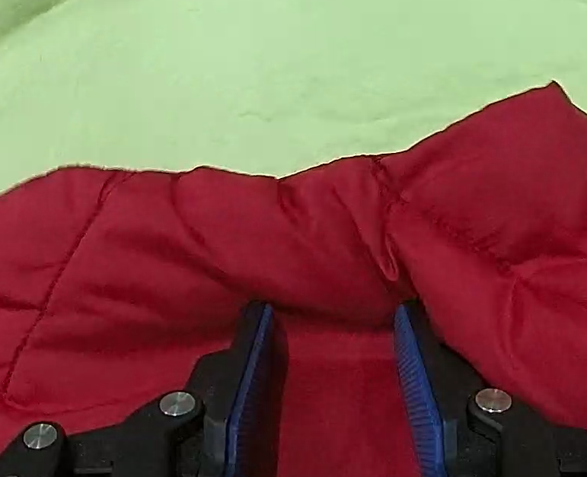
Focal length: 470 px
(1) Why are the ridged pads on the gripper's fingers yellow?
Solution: They're blue, not yellow.
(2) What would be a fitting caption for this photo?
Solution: Gripper reaching for red quilted fabric
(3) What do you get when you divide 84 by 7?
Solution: Dividing 84 by 7 gives 12.
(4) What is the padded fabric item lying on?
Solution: It is lying on a light green surface.
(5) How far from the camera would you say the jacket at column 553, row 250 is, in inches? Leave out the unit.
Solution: 4
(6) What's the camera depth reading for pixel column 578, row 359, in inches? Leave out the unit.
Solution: 4
